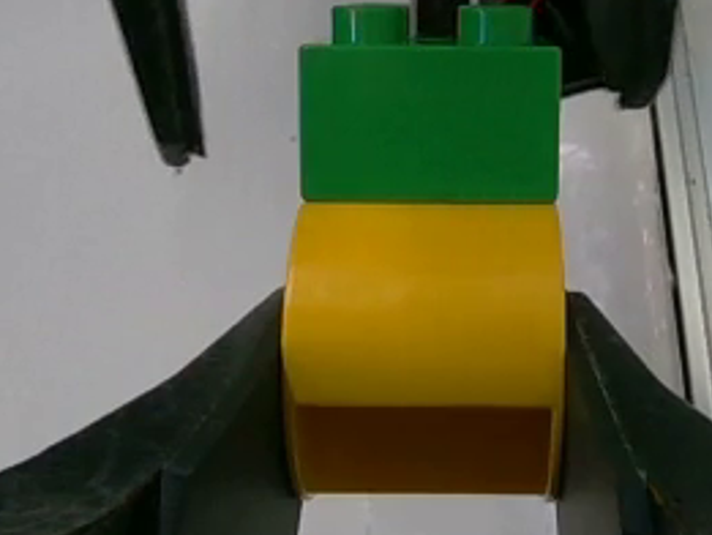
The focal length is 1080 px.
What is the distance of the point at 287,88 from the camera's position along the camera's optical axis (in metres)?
0.630

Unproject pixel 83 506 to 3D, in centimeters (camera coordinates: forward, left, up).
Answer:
(7.9, 1.9, -1.7)

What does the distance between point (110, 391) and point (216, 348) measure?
1.650ft

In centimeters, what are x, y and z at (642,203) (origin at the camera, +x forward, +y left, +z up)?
(47.6, -13.0, 2.9)

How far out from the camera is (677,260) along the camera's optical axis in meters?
0.465

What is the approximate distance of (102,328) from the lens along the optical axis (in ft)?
2.063

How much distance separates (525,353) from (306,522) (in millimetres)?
407

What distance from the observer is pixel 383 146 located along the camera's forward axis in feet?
0.434

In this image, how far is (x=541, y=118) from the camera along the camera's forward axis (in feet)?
0.428

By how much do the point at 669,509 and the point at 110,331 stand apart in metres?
0.573

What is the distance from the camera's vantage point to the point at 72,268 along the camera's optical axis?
0.662 meters

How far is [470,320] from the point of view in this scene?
0.124m

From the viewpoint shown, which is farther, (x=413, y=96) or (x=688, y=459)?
(x=413, y=96)

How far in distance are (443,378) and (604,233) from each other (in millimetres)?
373

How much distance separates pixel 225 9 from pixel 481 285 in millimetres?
592

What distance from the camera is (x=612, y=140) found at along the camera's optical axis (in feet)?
1.632

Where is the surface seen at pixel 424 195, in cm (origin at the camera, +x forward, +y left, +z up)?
(13.3, -0.9, 0.9)

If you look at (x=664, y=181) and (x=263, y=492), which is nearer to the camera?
(x=263, y=492)

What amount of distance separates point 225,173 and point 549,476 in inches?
20.29

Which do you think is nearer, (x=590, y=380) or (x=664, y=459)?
(x=664, y=459)

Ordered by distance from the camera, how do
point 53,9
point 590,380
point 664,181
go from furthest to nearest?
point 53,9, point 664,181, point 590,380

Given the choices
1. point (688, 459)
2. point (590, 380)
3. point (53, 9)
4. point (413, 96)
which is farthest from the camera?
point (53, 9)

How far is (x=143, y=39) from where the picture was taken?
0.436ft
